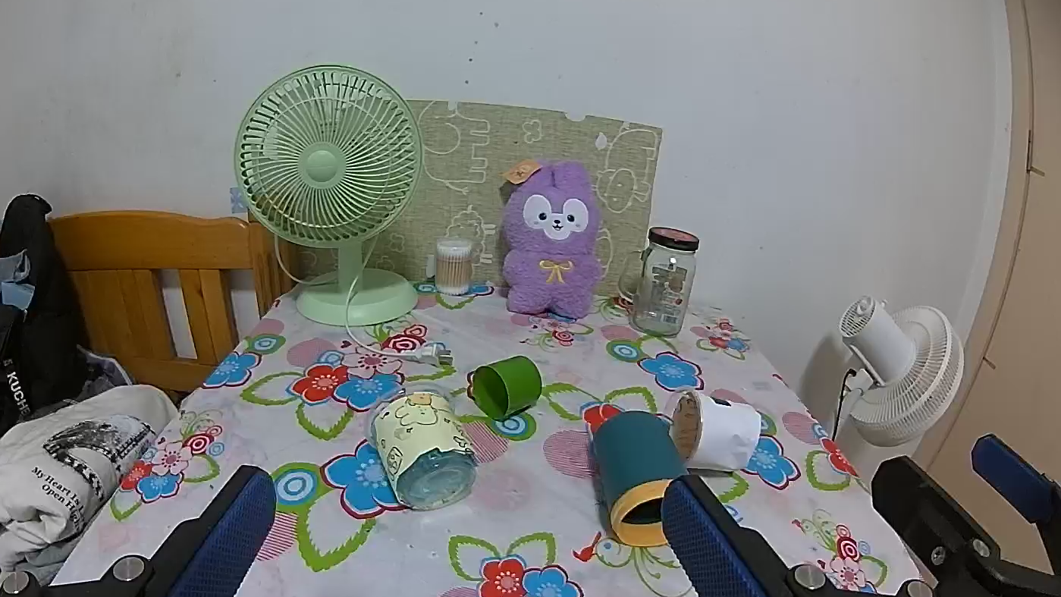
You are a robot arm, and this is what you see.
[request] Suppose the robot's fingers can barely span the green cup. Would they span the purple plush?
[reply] no
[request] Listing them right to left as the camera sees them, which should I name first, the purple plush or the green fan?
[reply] the purple plush
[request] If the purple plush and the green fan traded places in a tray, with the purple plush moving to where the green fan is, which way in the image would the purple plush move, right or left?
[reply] left
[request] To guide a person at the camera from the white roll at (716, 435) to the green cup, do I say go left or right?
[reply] left
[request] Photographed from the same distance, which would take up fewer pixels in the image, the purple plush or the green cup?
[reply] the green cup
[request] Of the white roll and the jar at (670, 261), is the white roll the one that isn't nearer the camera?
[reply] no
